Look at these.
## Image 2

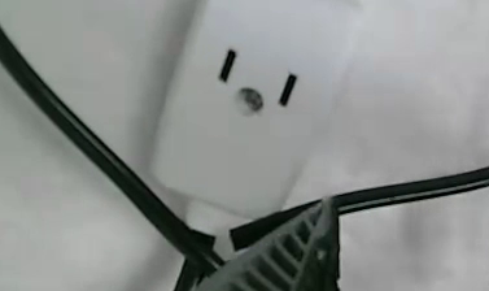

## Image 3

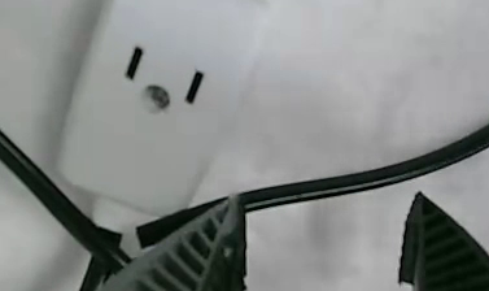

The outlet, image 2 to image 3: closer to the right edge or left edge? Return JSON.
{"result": "left edge"}
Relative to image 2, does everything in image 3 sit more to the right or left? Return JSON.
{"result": "left"}
